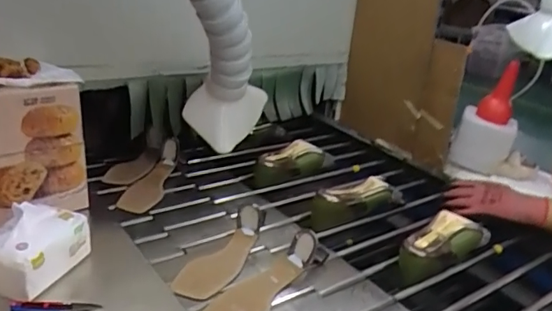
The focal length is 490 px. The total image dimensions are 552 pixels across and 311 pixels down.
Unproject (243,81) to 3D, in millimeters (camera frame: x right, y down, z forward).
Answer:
(-63, -143, 949)

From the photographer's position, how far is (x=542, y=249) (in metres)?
0.969

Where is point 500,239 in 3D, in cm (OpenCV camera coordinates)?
(45.9, 17.2, 99.9)

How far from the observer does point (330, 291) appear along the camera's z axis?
2.555 feet

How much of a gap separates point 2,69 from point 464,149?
0.985m

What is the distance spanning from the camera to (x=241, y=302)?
72.1cm

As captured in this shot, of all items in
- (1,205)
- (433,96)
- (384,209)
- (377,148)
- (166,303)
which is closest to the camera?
(166,303)

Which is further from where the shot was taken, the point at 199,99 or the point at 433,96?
the point at 433,96

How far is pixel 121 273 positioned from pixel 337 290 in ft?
1.098

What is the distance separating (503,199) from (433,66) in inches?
13.55

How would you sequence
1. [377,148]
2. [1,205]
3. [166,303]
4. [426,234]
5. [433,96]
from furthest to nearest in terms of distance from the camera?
[377,148] → [433,96] → [426,234] → [1,205] → [166,303]

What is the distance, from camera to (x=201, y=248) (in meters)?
0.866

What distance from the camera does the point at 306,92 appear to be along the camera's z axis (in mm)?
1375

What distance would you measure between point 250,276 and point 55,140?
1.231 ft

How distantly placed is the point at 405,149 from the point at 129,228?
711mm

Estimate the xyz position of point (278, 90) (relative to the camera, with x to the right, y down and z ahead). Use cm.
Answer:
(0.8, -17.5, 132.0)

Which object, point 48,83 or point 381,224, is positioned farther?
point 381,224

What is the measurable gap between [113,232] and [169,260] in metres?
0.112

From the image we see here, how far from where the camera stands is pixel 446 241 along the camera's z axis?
34.44 inches

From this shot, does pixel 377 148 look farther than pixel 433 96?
Yes

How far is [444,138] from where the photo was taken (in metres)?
1.180

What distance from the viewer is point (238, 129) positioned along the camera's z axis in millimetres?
980

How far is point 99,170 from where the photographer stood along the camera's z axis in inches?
42.65
